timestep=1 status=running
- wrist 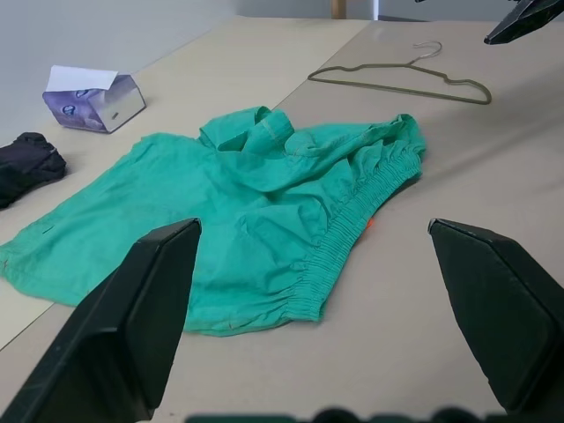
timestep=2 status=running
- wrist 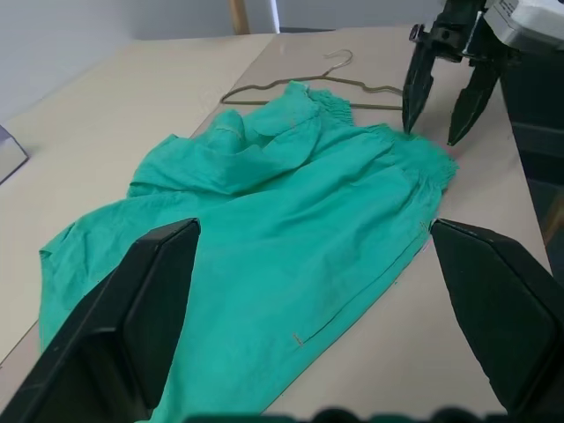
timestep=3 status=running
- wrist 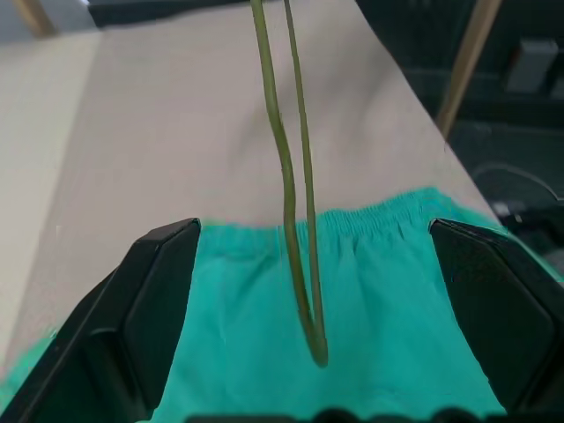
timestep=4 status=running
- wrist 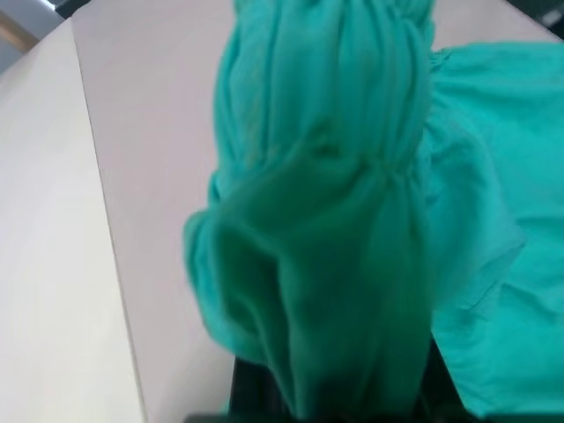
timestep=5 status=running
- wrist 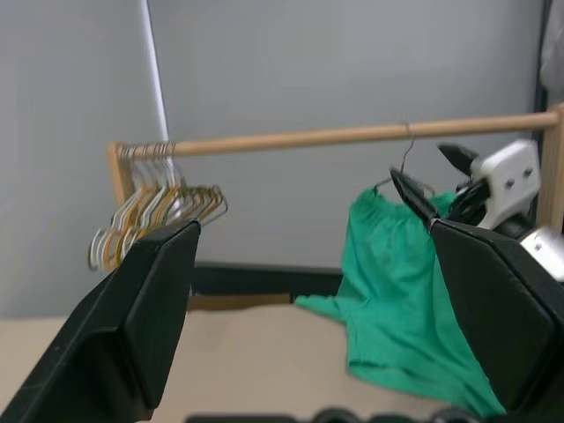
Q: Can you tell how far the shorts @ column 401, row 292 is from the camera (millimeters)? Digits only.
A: 531
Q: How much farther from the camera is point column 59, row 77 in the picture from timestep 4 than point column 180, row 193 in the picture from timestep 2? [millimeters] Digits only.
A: 128
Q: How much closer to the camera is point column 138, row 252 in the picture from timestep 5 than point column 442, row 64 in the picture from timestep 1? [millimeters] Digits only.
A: 454
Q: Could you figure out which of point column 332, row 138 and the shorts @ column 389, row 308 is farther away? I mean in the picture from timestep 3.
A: point column 332, row 138
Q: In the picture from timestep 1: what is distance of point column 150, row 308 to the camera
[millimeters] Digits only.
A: 68
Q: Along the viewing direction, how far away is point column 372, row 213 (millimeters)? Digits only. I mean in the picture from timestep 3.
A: 257
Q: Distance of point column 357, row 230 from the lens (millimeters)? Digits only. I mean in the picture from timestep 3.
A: 247
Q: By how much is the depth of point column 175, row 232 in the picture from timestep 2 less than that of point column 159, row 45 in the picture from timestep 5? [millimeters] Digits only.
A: 973
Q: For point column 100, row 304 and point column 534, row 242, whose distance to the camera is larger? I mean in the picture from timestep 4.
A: point column 100, row 304
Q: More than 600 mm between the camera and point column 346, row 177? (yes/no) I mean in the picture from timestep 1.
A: no
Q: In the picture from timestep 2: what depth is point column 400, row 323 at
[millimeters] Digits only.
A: 231
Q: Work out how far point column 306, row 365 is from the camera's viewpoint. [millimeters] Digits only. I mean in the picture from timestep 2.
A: 216
